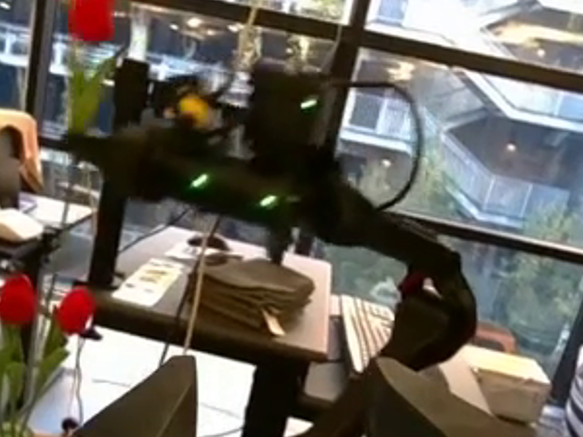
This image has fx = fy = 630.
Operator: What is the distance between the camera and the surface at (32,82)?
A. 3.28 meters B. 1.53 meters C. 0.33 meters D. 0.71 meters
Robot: A. 3.28 meters
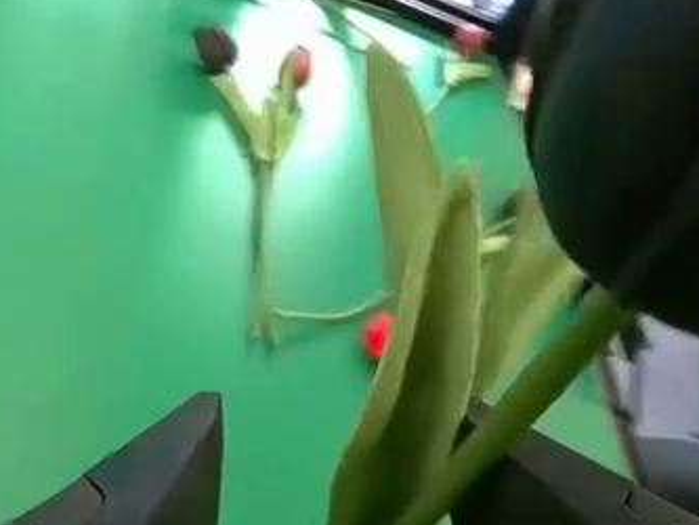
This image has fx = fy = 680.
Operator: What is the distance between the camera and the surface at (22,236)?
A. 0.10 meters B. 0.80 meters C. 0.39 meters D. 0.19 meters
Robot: C. 0.39 meters
